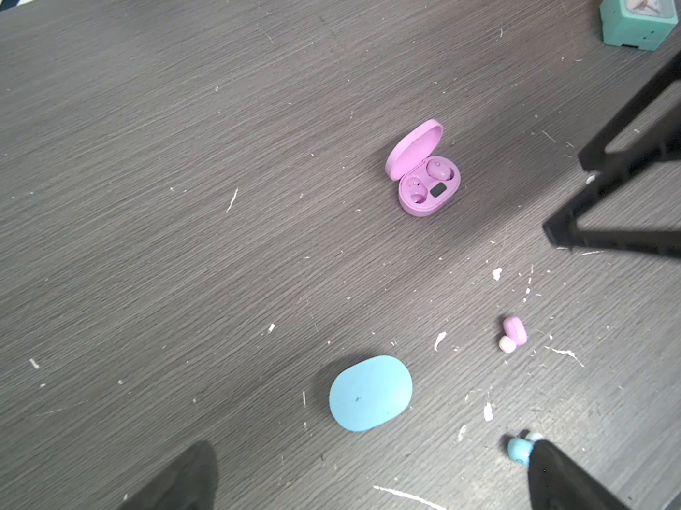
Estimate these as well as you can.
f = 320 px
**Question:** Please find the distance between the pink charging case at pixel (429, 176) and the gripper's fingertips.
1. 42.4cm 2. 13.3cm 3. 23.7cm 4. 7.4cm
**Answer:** 3

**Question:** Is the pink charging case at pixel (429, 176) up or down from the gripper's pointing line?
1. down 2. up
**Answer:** 2

